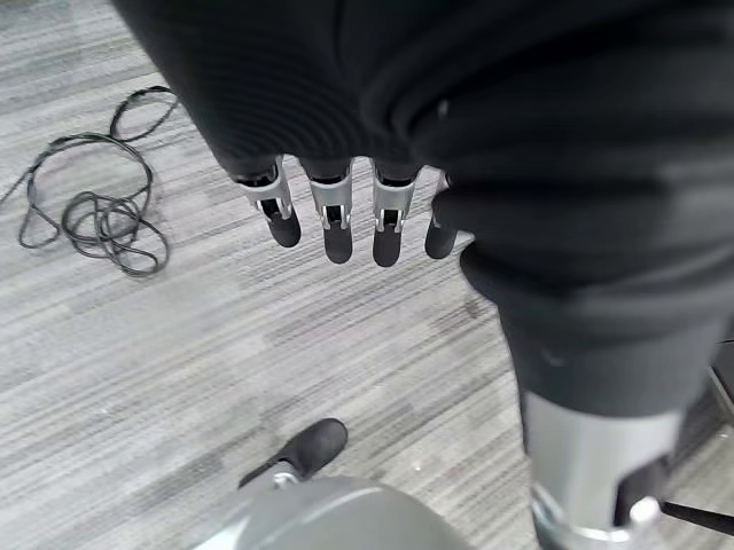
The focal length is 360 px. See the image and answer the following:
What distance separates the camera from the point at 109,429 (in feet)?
2.02

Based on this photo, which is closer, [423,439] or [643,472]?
[643,472]

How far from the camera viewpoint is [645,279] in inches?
2.44

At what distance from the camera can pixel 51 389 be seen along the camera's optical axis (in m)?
0.62

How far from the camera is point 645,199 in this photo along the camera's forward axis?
0.175 feet

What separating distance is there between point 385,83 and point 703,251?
0.197 ft

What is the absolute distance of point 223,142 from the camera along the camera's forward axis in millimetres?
91

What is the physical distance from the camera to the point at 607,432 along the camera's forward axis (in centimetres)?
7.7

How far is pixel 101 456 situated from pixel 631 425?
2.538 ft

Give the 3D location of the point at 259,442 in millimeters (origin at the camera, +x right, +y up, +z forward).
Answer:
(-206, -263, 644)

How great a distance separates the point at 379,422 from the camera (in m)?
0.68

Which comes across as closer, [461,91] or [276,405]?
[461,91]

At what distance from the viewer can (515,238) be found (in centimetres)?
6.6

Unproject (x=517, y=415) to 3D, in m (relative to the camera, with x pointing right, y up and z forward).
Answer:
(0.276, -0.231, 0.696)

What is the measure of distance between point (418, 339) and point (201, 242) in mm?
479

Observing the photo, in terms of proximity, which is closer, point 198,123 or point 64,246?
point 198,123

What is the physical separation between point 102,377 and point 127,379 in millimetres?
42
